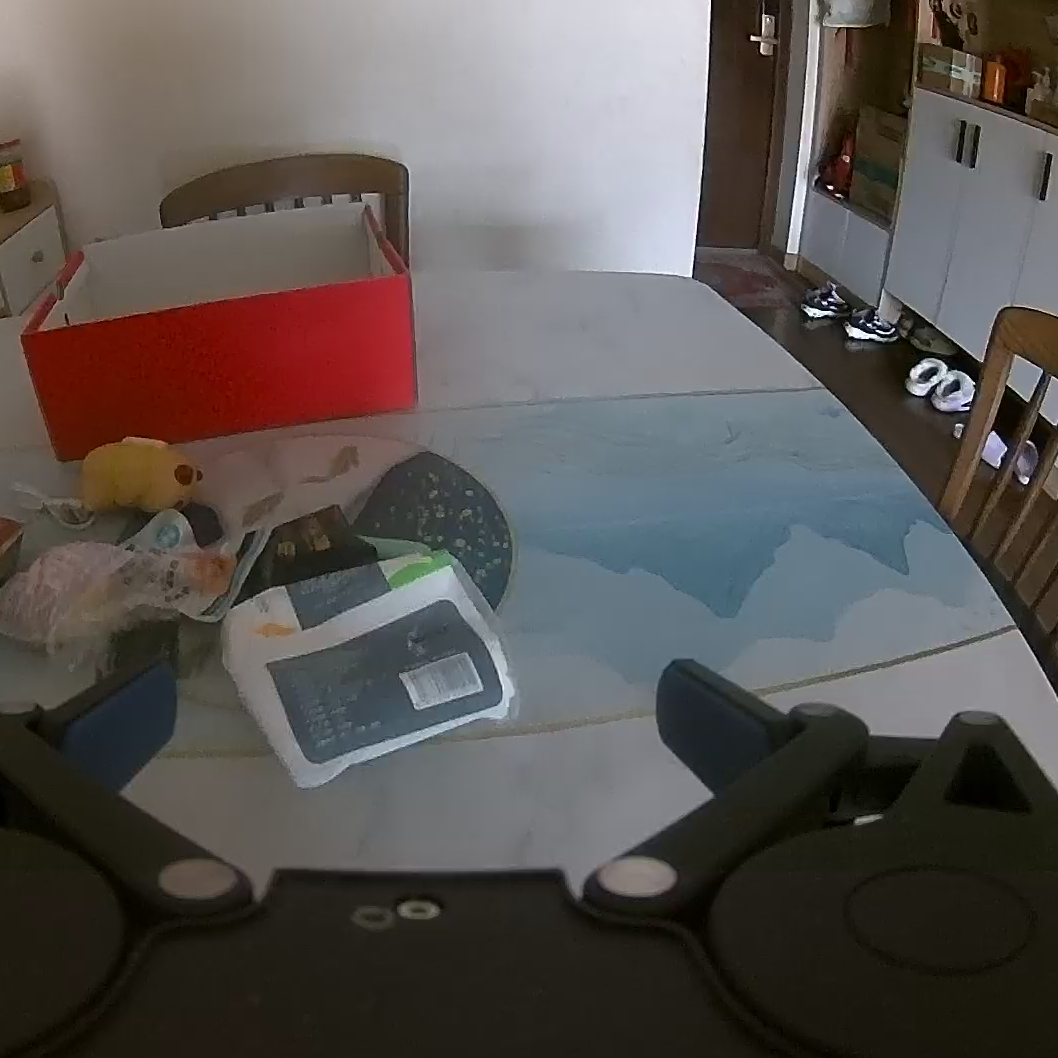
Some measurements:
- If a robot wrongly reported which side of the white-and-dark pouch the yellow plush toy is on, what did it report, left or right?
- right
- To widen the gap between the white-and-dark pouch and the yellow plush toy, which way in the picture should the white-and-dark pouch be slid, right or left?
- right
